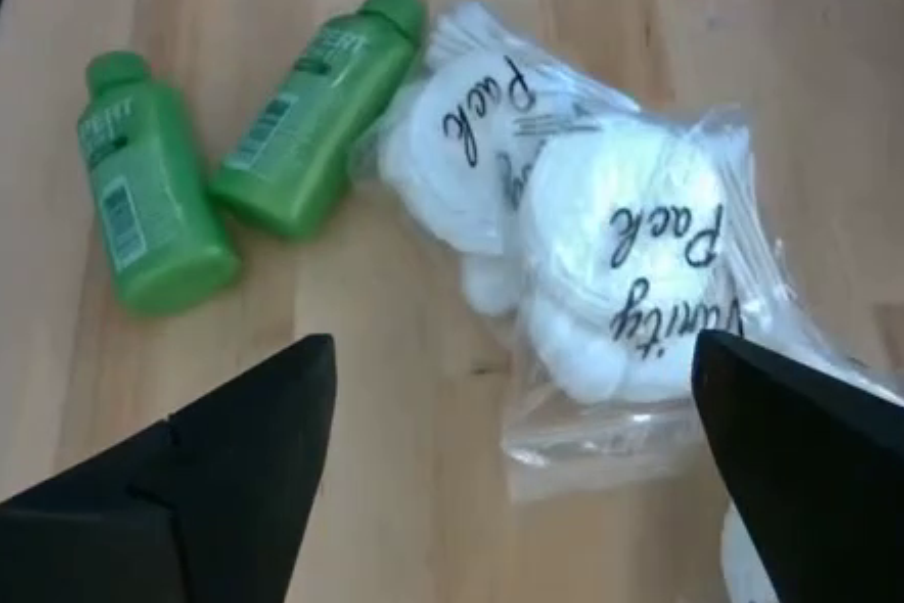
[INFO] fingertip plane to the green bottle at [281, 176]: 104 millimetres
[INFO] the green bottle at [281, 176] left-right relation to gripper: left
